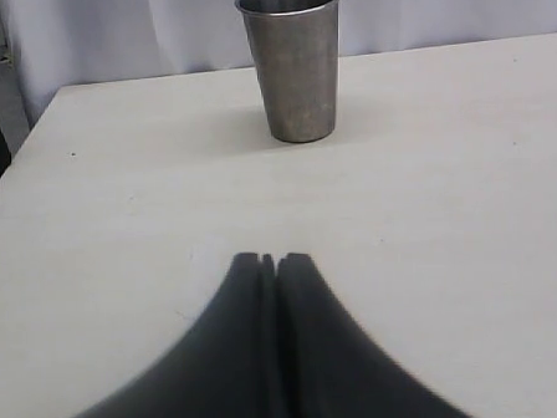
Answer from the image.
**Question:** Does this frame include the cup? Return a boolean.
**Answer:** True

**Question:** How far is point 514,287 from where the picture was taken?
**Answer:** 37.0 cm.

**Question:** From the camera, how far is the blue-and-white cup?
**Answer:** Not in view.

